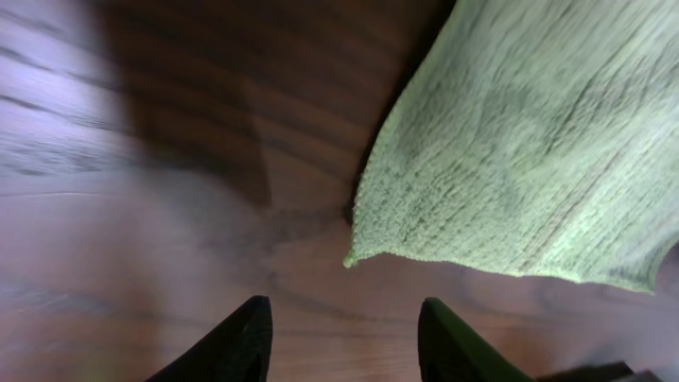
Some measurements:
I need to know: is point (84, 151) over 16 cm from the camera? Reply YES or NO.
NO
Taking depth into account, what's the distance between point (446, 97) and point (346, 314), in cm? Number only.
11.1
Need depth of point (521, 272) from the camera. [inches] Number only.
7.6
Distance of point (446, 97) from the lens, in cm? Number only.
10.9
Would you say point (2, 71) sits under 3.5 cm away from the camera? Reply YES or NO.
NO
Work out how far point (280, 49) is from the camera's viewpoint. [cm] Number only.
8.6
